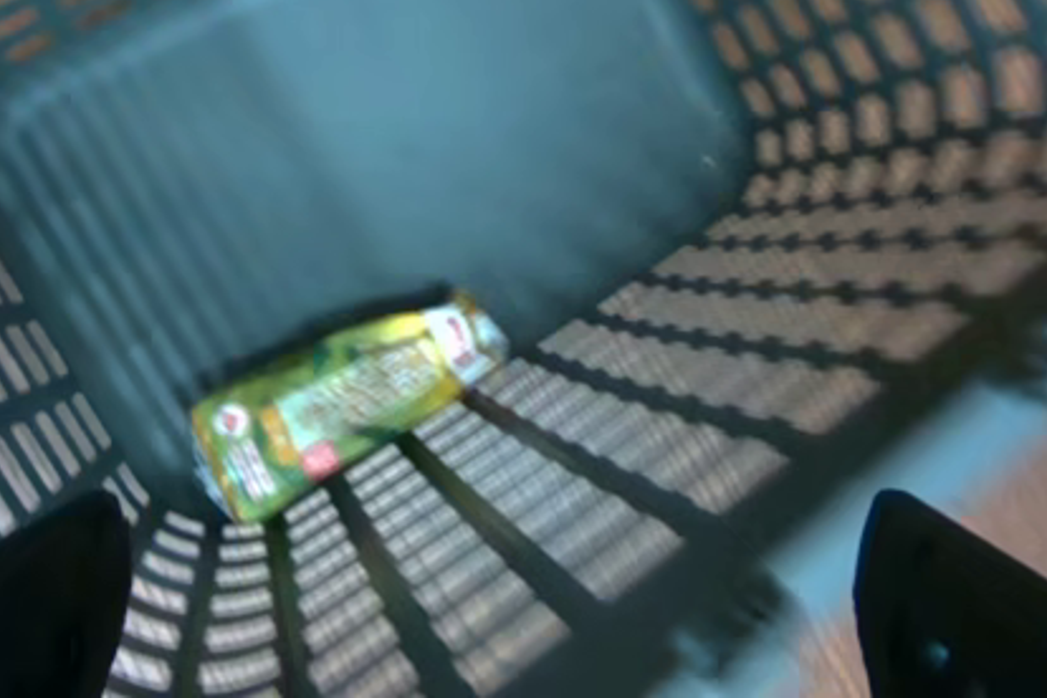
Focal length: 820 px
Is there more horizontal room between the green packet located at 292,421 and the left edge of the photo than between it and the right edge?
no

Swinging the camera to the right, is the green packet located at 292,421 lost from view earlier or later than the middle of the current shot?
earlier

